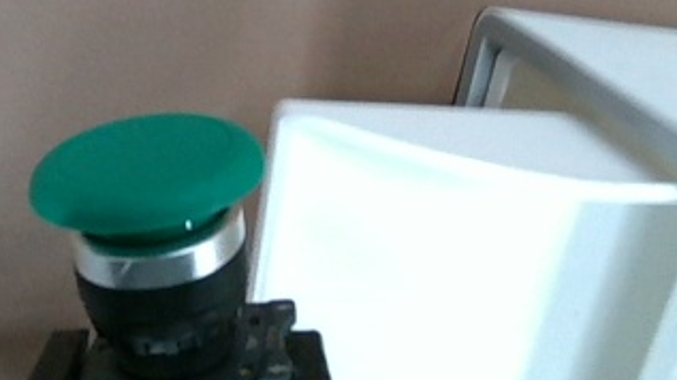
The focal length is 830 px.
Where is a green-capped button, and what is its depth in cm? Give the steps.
Position in the image: (144, 180)
Edges: (30, 179), (259, 179)
Size in pixels = 259 − 30 = 229 px
True size ≈ 3.7 cm
Depth = focal length × true size / size in pixels = 830 × 3.7 / 229 = 13.4 cm
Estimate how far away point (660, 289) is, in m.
0.263
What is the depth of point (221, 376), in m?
0.133
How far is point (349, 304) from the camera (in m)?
0.299
